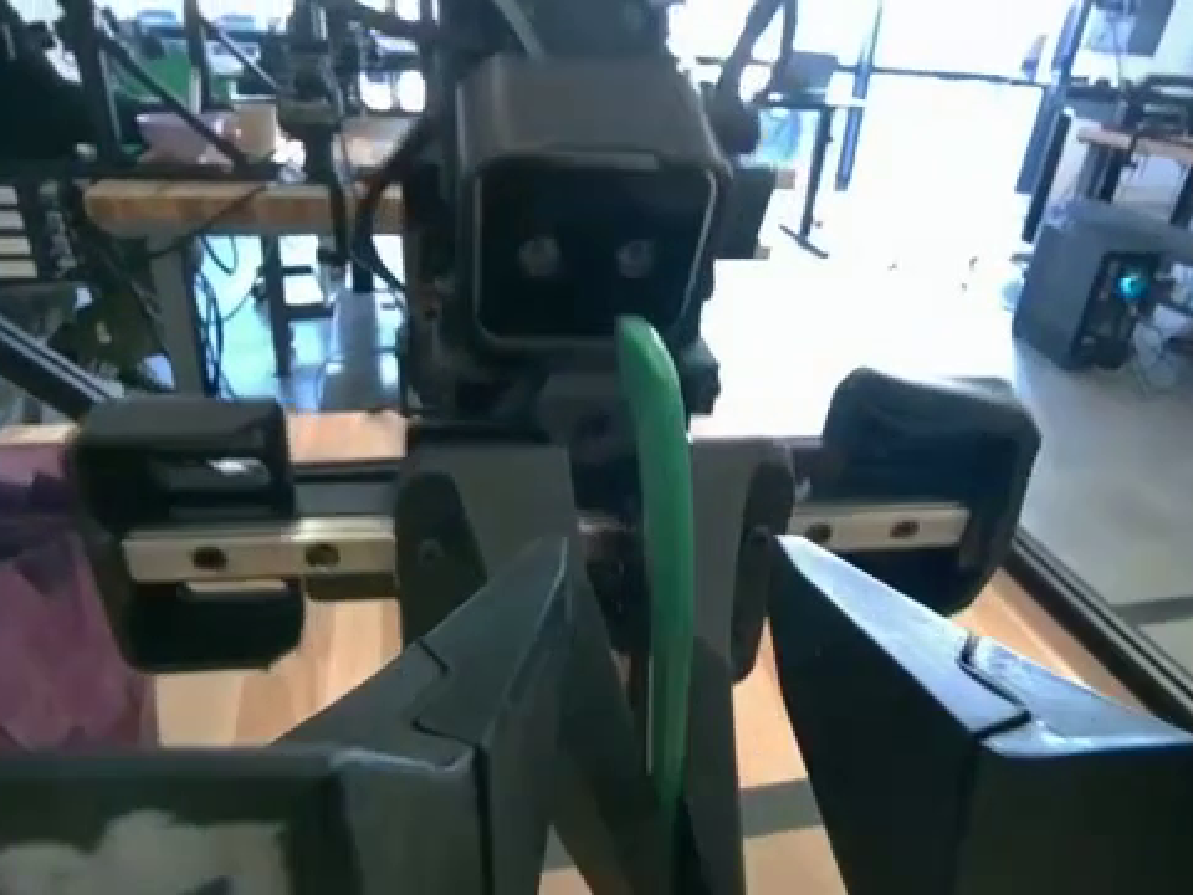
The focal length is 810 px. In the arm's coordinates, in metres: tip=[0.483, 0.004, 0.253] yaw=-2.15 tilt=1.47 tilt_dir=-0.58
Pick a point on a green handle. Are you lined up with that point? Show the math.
Green handle: at (657, 498)
Spot straight below the gripper: (679, 669)
Offset right in the image ≈ -0.005 m
Offset up in the image ≈ -0.008 m, ignoring height (the point only appears above the landing spot because of the viewpoint)
Image right, in the arm's axes = (cos(yaw), sin(yaw)) = (cos(-2.15), sin(-2.15)) = (-0.547, -0.837)
Image up, in the arm's axes = (-sin(yaw), cos(yaw)) = (0.837, -0.547)
Move = offset right × image right + offset up × image up = -0.005 × (-0.547, -0.837) + (-0.008) × (0.837, -0.547) = (-0.004, 0.009) m
Goal = tip + move = (0.483, 0.004) + (-0.004, 0.009) = (0.479, 0.013) m
Distance to move = √((-0.004)² + 0.009²) = 0.010 m
Lined up (within 0.02 m)? 0.010 < 0.02, so yes
